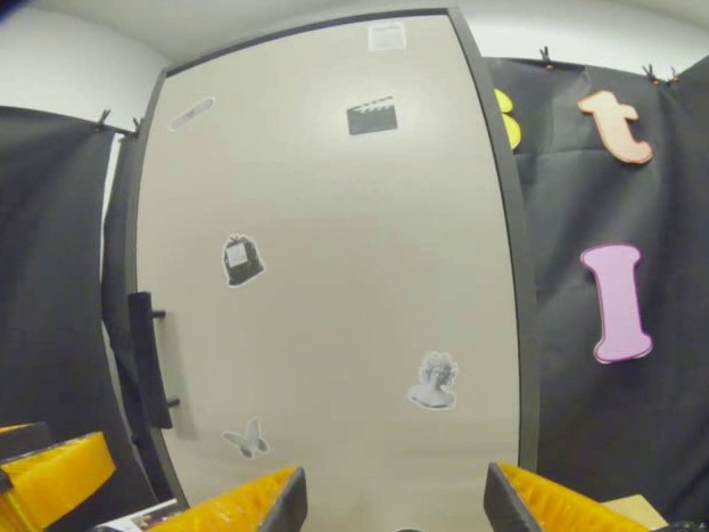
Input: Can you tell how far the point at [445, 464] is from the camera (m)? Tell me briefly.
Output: The point at [445, 464] appears at a camera distance of 0.24 meters.
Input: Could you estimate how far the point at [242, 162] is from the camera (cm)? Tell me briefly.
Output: The depth of the point at [242, 162] is 33 centimeters.
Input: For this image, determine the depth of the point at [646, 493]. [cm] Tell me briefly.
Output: The camera sees the point at [646, 493] at a depth of 50 centimeters.
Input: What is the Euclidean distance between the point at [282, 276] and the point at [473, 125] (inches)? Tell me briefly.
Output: Between the point at [282, 276] and the point at [473, 125], the distance is 8 inches.
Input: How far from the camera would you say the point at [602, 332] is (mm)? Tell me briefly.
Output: From the lens, the point at [602, 332] is about 649 millimeters away.
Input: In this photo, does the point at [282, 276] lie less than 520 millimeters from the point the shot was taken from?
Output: Yep.
